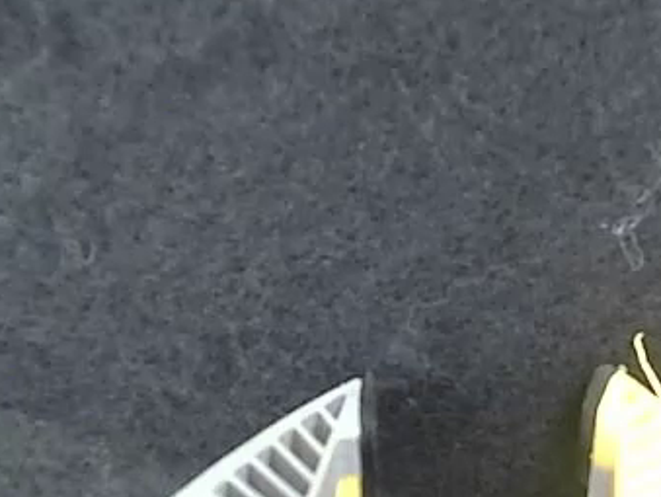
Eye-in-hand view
From the viewpoint of this photo, pixel (408, 73) is 12.2 centimeters away.
Judging by eye, pixel (98, 326) is 14.0 centimeters from the camera.
Pixel (342, 53) appears at a camera distance of 12.3 centimeters.
